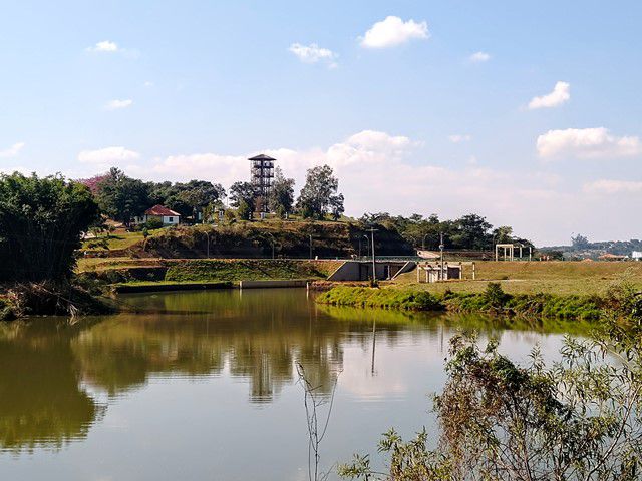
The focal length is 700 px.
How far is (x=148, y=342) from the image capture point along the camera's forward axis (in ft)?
117

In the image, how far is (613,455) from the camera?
11477mm

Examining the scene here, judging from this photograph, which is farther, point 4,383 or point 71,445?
point 4,383

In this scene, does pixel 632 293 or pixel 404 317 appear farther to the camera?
pixel 404 317

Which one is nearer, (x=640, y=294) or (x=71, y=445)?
(x=640, y=294)

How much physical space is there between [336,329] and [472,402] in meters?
30.1

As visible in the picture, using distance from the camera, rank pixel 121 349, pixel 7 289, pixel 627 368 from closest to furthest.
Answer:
1. pixel 627 368
2. pixel 121 349
3. pixel 7 289

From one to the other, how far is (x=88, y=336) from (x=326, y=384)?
60.9ft

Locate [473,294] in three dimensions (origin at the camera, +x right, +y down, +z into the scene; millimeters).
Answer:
(11529, 4045, 52750)

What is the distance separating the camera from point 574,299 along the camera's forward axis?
157 ft

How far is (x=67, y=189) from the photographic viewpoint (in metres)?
53.8

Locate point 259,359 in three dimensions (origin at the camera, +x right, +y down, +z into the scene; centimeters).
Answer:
(-266, 513, 3022)

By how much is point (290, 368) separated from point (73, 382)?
27.1 feet

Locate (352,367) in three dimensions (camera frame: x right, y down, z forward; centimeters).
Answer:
(128, 515, 2842)

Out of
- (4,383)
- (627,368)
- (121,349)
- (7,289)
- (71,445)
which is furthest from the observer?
(7,289)

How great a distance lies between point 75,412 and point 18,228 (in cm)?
3214

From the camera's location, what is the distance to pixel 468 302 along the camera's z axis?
51875 millimetres

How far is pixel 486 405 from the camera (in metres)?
11.4

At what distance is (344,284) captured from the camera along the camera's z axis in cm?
7400

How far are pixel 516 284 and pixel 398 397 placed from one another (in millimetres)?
38353

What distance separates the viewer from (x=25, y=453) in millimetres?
17422

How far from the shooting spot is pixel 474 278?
75.0 meters

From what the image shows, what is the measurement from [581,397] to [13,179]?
49500 mm
